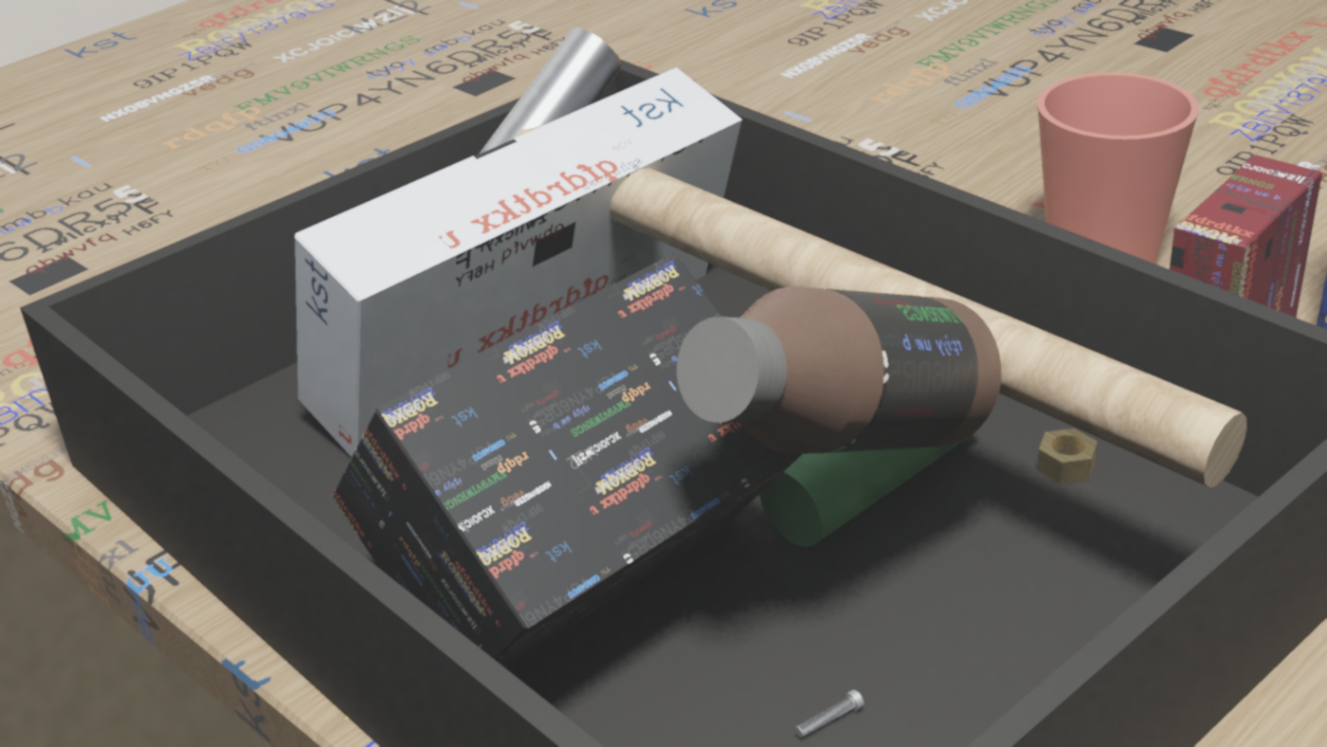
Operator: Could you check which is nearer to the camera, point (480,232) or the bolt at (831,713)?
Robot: Going with the bolt at (831,713).
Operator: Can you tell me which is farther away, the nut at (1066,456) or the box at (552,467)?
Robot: The nut, it's more distant.
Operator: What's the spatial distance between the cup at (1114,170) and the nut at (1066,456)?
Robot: It's about 145 mm.
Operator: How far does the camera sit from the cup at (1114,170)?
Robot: Approximately 680 mm.
